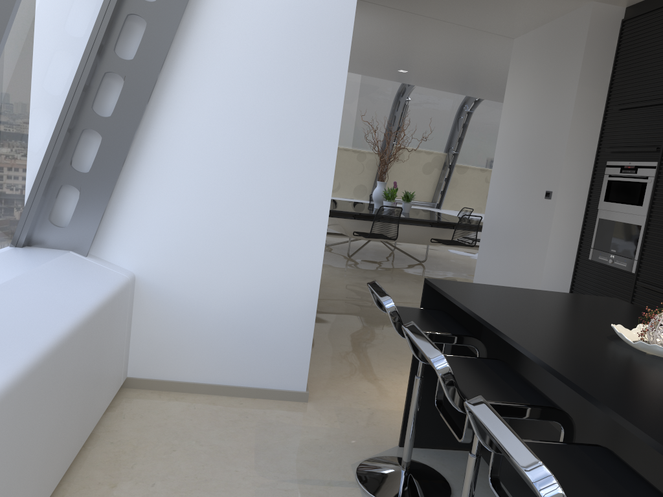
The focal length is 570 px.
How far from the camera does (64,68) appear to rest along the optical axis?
2.48 meters

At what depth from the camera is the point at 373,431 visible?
117 inches

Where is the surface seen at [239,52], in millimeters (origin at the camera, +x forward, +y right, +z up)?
(2914, -468, 997)

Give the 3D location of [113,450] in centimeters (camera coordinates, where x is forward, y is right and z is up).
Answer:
(246, -93, -87)

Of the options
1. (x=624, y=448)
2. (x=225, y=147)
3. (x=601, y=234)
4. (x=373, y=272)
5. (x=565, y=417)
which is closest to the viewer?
(x=565, y=417)

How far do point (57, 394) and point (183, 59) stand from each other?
1.73 m

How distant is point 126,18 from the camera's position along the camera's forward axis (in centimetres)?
276

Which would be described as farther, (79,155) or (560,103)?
(560,103)

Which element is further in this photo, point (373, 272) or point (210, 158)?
point (373, 272)

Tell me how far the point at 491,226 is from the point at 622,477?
5.07 metres

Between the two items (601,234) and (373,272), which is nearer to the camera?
(601,234)

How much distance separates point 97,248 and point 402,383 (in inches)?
79.9

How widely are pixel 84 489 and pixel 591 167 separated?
4407 millimetres

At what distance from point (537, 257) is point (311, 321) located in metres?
2.71

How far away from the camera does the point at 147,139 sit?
2.93 metres

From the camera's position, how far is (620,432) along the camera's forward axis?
175 centimetres

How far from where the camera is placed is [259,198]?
9.96 ft

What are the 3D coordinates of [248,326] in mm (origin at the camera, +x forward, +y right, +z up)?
(3138, -455, -426)

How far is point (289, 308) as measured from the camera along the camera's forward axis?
3147 millimetres

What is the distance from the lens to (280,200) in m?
3.05

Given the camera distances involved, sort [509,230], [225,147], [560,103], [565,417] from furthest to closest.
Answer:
[509,230] → [560,103] → [225,147] → [565,417]

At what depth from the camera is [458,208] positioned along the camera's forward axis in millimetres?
12817

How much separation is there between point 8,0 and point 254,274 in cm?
198
